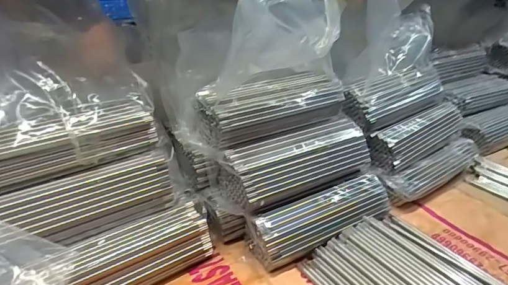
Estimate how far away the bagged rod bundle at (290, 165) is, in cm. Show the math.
Edge pixels: (241, 179), (365, 138)
Actual span ≈ 20.6 cm
Span in pixels = √((365 − 241)² + (179 − 138)²) = 131 px
Focal length ≈ 360 px
Depth = focal length × actual span ÷ span in pixels = 360 × 20.6 ÷ 131 = 56.6 cm
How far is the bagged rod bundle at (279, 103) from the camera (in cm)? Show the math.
Edge pixels: (218, 120), (340, 85)
Actual span ≈ 20.1 cm
Span in pixels = √((340 − 218)² + (120 − 85)²) = 127 px
Depth = focal length × actual span ÷ span in pixels = 360 × 20.1 ÷ 127 = 57.0 cm
